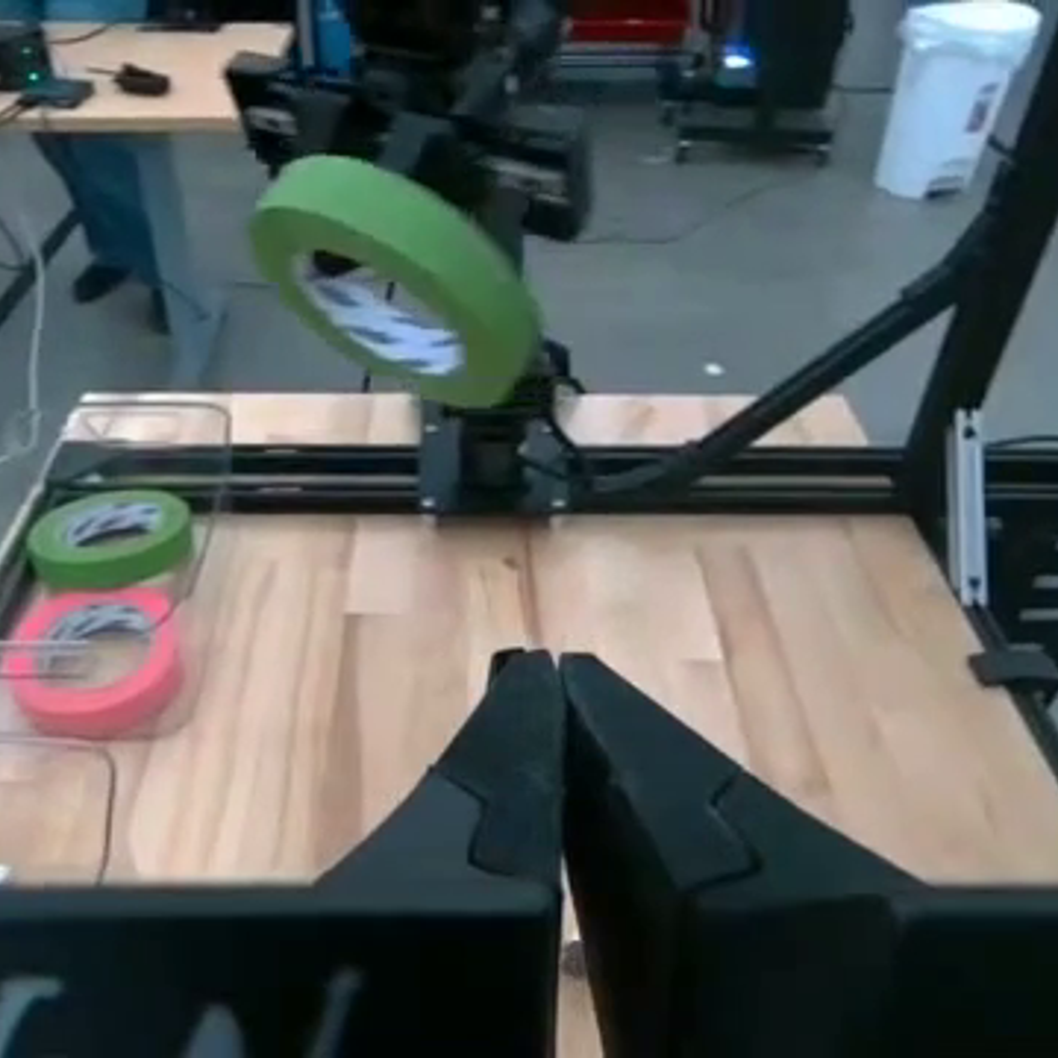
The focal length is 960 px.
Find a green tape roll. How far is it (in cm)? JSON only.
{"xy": [451, 260], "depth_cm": 32.7}
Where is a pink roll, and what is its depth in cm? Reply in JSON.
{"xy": [72, 709], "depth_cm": 61.6}
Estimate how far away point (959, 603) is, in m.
0.738
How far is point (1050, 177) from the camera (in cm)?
62.4
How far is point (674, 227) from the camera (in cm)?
337.3
